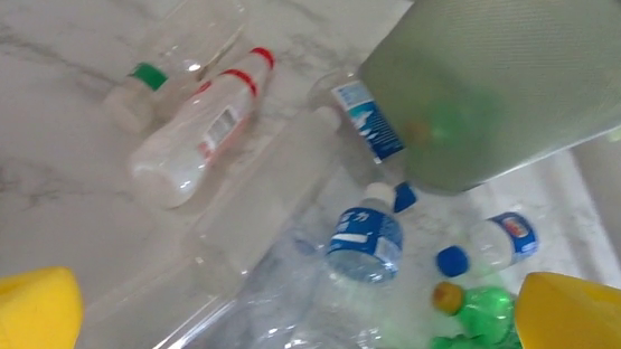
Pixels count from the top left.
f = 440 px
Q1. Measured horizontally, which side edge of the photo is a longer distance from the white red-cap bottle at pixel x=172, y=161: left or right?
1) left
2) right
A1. 2)

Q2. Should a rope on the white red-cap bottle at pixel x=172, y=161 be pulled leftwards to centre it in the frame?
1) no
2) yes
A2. 1)

